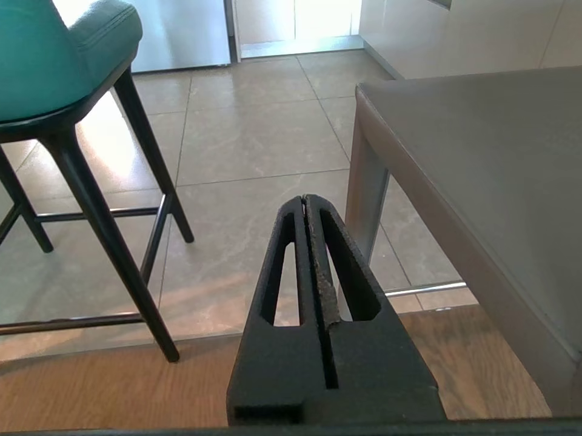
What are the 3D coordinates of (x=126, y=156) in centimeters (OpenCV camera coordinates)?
(-62.8, -23.5, 146.4)

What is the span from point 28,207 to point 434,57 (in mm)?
1408

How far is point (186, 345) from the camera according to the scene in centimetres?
84.2

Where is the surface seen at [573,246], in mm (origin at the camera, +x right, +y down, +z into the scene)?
(172, 17, 240)

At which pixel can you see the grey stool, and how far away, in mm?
[519,182], 293 mm

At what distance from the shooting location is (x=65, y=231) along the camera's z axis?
1.13 metres

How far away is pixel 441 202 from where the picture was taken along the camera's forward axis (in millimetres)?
283

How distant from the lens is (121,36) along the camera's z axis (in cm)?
62.0

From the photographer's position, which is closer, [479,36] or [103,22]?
[103,22]

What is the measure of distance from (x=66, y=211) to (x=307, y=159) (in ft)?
2.71

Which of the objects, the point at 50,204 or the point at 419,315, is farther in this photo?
the point at 50,204

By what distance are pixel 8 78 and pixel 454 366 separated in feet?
2.89

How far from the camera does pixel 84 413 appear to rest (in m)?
0.73

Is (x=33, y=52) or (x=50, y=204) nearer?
(x=33, y=52)

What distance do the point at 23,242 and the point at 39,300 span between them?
26.1cm

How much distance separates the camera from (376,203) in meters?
0.52

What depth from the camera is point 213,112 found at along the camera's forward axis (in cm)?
174.2

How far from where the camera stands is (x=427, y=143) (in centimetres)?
34.2
